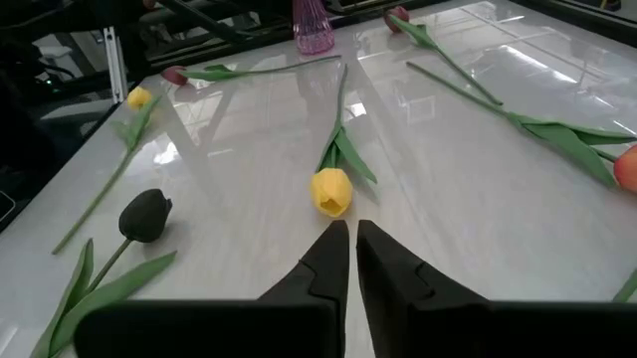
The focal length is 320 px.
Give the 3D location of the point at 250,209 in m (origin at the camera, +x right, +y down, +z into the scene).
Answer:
(-0.066, 0.026, 0.290)

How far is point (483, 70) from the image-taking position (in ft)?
1.267

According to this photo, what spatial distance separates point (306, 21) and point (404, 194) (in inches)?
17.78

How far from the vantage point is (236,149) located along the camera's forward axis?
14.82 inches

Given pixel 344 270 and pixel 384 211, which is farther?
pixel 384 211

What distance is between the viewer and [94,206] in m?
0.350

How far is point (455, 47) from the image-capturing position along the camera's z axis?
45.5 centimetres

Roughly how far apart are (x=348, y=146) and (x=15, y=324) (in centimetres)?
30.7

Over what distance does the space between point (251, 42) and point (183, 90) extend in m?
0.202

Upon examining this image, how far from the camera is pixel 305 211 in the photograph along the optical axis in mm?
272

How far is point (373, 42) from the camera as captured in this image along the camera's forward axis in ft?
1.799

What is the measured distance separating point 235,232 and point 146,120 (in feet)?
1.015

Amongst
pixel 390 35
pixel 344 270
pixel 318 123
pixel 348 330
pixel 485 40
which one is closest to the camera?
pixel 344 270

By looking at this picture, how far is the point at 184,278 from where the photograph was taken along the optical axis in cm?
24.5

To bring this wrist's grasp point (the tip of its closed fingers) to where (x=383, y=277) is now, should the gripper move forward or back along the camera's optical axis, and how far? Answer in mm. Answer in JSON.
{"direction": "back", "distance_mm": 38}

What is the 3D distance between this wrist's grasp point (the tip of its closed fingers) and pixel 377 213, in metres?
0.145

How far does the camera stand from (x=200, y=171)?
1.172ft

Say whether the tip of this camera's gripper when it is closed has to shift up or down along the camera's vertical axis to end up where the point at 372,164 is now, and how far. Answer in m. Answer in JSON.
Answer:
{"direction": "up", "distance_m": 0.034}

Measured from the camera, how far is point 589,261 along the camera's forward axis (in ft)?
0.609

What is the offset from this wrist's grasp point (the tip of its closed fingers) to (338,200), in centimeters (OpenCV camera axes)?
(0.1, -0.4, 12.7)

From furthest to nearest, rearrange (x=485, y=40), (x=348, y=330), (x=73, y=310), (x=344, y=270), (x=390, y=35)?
(x=390, y=35)
(x=485, y=40)
(x=73, y=310)
(x=348, y=330)
(x=344, y=270)

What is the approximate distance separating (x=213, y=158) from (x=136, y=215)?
0.407 feet

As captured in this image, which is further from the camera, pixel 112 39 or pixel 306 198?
pixel 112 39

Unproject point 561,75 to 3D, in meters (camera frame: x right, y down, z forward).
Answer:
(0.253, -0.113, 0.339)

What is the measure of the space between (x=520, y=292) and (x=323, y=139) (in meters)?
0.229

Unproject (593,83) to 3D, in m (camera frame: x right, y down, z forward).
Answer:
(0.267, -0.097, 0.315)
